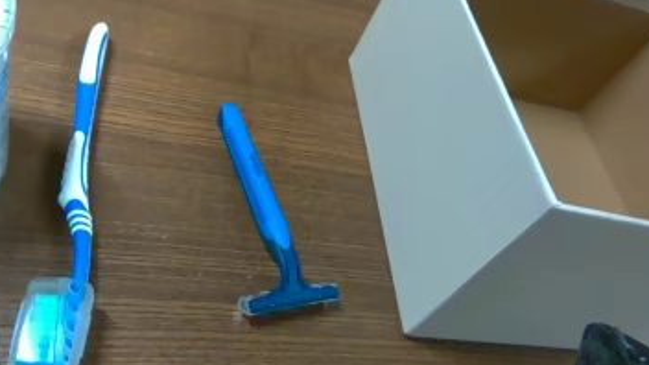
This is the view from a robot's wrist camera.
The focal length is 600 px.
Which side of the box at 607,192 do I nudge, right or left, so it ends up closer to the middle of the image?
right
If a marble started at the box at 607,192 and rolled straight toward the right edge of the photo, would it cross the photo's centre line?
no
